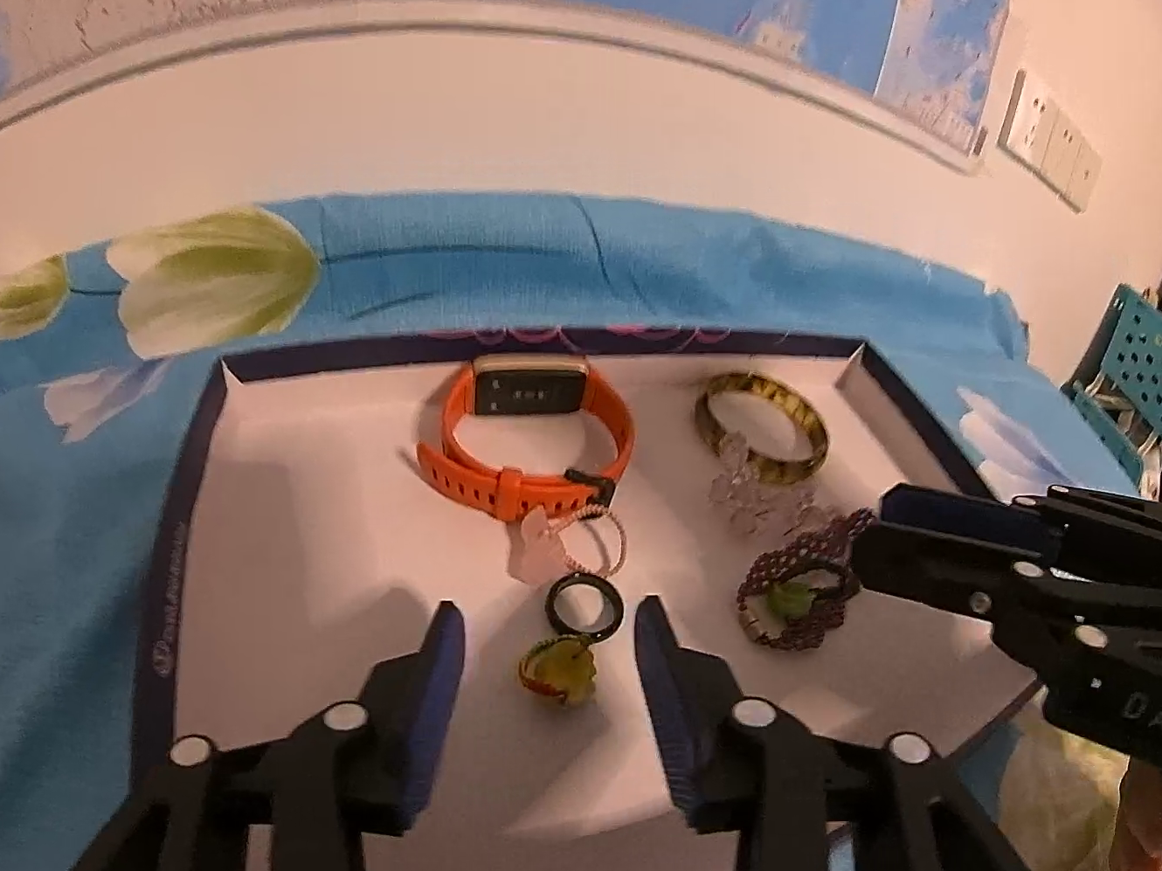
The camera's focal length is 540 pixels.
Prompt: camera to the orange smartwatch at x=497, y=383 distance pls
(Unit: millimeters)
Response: Its depth is about 188 millimeters.

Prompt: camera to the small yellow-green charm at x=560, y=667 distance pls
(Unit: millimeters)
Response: Its depth is about 128 millimeters.

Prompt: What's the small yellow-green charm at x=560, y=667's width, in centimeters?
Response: About 2.0 centimeters across.

